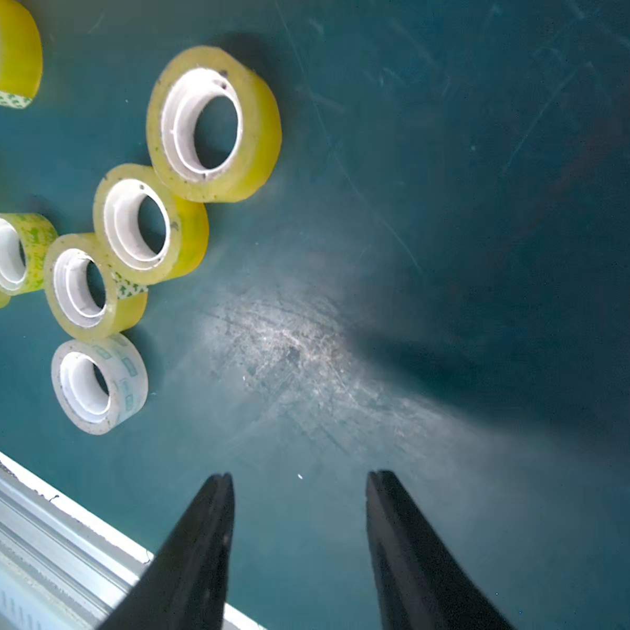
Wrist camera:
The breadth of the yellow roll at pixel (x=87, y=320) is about 5 cm.
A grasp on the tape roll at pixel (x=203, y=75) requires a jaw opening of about 5 cm.
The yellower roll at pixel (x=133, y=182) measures 5 cm across.
